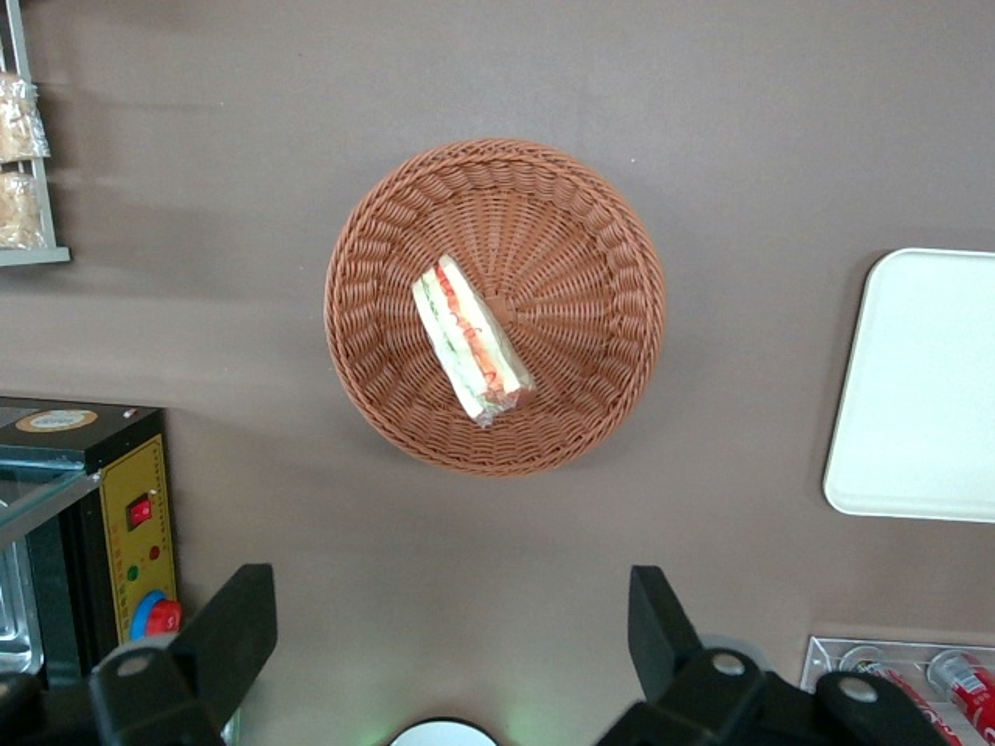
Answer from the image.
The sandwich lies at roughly 0.488 m from the camera.
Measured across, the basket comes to 0.294 m.
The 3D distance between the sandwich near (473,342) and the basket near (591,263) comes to 0.143 m.
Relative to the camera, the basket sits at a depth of 0.549 m.
